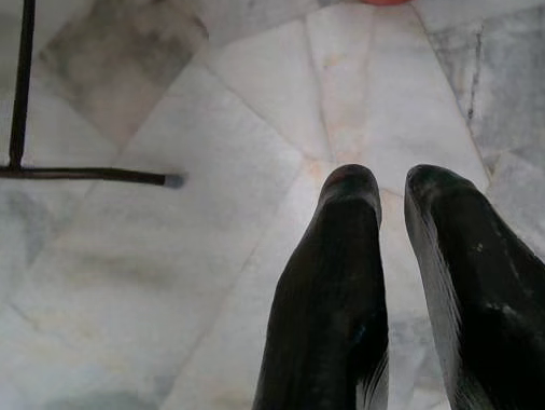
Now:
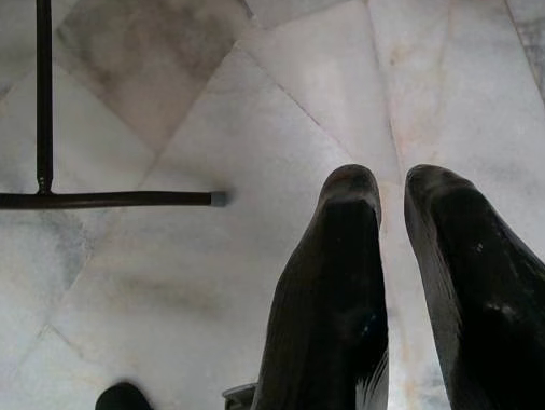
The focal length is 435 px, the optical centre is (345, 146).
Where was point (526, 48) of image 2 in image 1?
[436, 51]
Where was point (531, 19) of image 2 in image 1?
[440, 29]
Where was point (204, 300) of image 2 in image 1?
[155, 271]
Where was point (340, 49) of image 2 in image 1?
[282, 58]
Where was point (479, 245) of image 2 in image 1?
on the gripper
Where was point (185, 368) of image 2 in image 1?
[135, 332]
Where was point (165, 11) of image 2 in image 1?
[134, 35]
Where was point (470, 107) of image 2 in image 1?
[391, 98]
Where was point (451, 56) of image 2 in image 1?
[375, 60]
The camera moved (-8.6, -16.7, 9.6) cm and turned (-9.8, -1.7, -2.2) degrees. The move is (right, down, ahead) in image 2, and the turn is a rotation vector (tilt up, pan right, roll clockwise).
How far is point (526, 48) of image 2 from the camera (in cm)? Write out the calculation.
Same point in image 1: (436, 51)
Lens distortion: small
Without the rotation = (436, 51) rotated by (9.8, 1.7, 2.2) degrees = (460, -28)
Disparity in y = -28 - 48 = -76 px
Pixels from centre = -28 - 146 = -174 px
Depth = (focal length * move down - pixels from centre * move ahead) / disparity = (435 * (-16.7) - (-174) * 9.6) / (-76) = (-7264.5 - (-1670.4)) / (-76) = -5594.1 / (-76) = 73.6 cm
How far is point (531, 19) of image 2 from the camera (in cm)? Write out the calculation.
Same point in image 1: (440, 29)
Lens distortion: small
Without the rotation = (440, 29) rotated by (9.8, 1.7, 2.2) degrees = (466, -52)
Disparity in y = -52 - 19 = -71 px
Pixels from centre = -52 - 146 = -198 px
Depth = (focal length * move down - pixels from centre * move ahead) / disparity = (435 * (-16.7) - (-198) * 9.6) / (-71) = (-7264.5 - (-1900.8)) / (-71) = -5363.7 / (-71) = 75.5 cm
